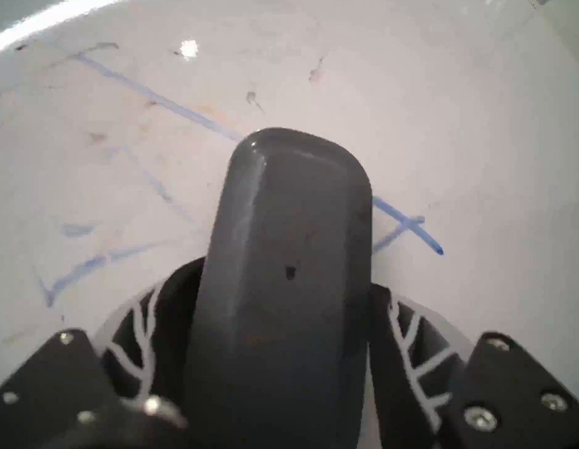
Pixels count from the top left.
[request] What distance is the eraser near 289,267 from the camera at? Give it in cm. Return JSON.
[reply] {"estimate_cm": 9.3}
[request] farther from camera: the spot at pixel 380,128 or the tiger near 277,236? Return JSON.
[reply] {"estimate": null}
